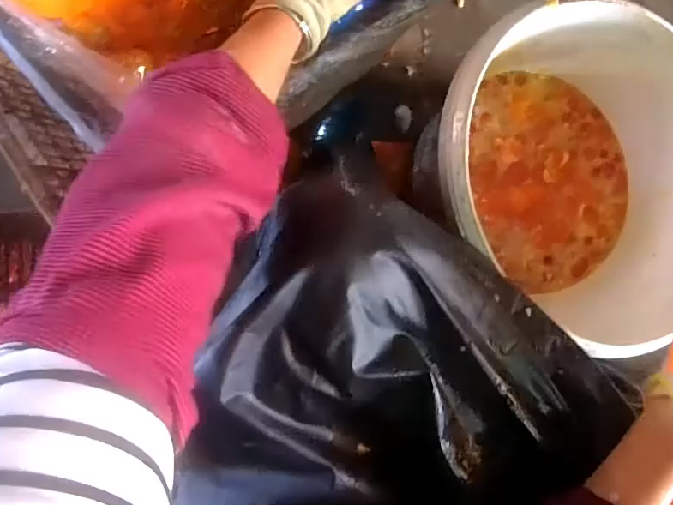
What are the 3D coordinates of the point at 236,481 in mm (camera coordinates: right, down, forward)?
(-66, 151, 322)

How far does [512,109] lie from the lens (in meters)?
0.60

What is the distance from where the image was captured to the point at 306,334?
0.998 ft

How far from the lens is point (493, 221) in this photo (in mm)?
603

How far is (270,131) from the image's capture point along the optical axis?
294 millimetres

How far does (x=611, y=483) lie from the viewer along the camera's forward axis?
286 millimetres

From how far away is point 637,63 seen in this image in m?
0.47

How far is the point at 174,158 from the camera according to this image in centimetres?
23.7

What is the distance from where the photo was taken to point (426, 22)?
72.0 centimetres

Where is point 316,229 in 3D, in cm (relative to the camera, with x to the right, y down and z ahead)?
(-1.1, -1.3, 30.8)

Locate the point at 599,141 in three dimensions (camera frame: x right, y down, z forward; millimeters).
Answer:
(329, -147, 599)

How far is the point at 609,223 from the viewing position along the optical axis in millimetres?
608
